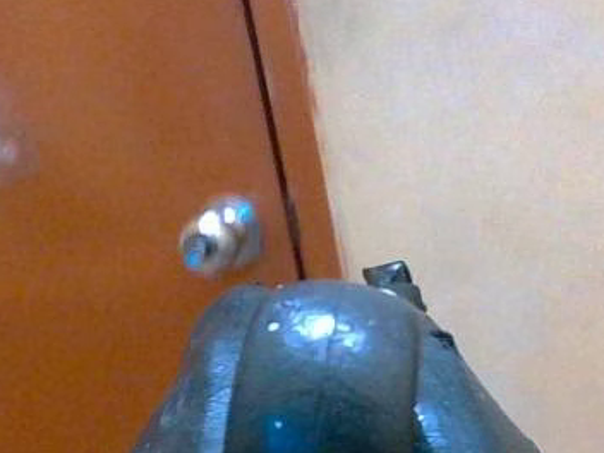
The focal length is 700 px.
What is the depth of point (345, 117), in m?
0.520
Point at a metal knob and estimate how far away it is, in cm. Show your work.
Position in the image: (222, 237)
Edges: (179, 247), (258, 225)
Size in the image = √((258 − 179)² + (247 − 225)²) = 82 px
Real size ≈ 6.8 cm
Distance = focal length × real size ÷ size in the image = 700 × 6.8 ÷ 82 = 58.0 cm
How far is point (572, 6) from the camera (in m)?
0.444
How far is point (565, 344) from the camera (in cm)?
49.1
